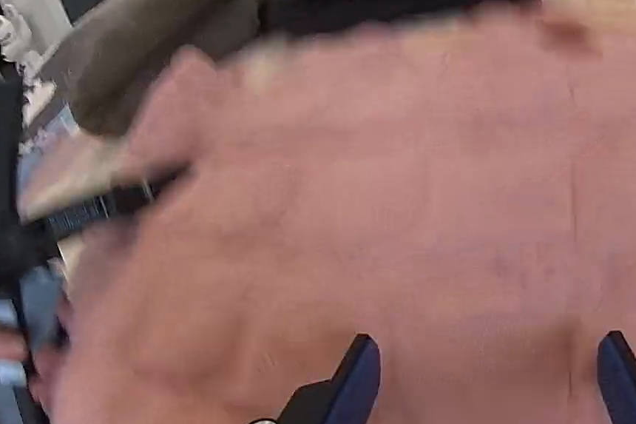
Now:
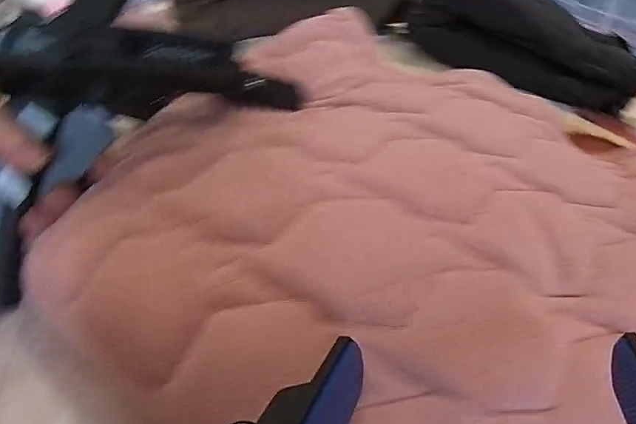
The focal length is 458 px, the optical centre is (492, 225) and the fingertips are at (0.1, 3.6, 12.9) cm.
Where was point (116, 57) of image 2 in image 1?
[27, 240]
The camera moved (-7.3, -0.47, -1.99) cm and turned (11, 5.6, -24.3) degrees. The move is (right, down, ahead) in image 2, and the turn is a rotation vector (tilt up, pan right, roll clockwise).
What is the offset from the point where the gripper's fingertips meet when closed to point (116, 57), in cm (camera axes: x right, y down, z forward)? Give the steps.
In image 1: (27, 240)
Lens distortion: too large to triangulate
Depth ≈ 12.2 cm
Right of the camera ≈ -14.5 cm
Down from the camera ≈ -6.5 cm
Offset = (right, down, depth) − fingertips = (-14.5, -6.5, 12.2) − (0.1, 3.6, 12.9) = (-14.6, -10.1, -0.7) cm
Is that point where the fingertips would close? no
